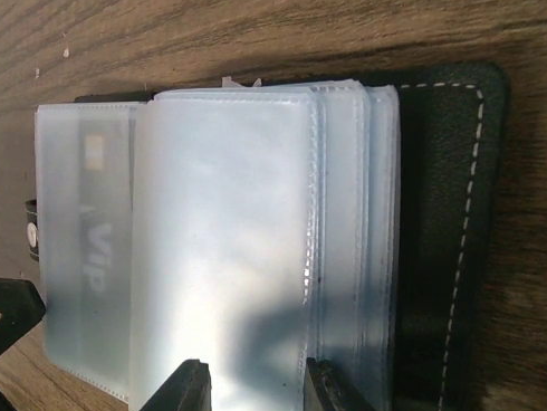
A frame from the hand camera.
Measured from the camera, the surface at column 170, row 147 is 0.100 metres away.
Measured from the camera, the surface at column 194, row 111 is 0.095 metres away.
Measured from the camera, the surface at column 208, row 270 is 0.099 metres away.
Measured from the camera, the surface at column 338, row 54 is 0.096 metres away.
Measured from the camera, the surface at column 20, row 164 is 0.227 metres away.
